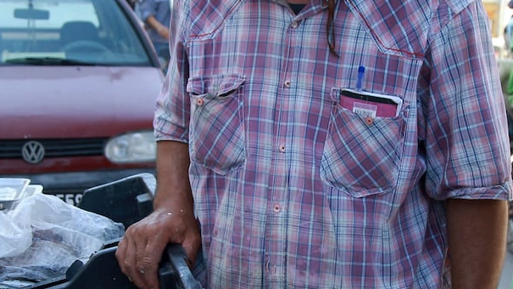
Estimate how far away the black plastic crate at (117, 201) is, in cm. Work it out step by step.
Endpoints: (77, 205), (156, 181)
Actual span ≈ 26.1 cm
Span in the image = sqrt((156 - 77)^2 + (205 - 181)^2) = 83 px
Focal length ≈ 920 px
Distance = focal length * actual span / span in the image = 920 * 26.1 / 83 = 289.3 cm
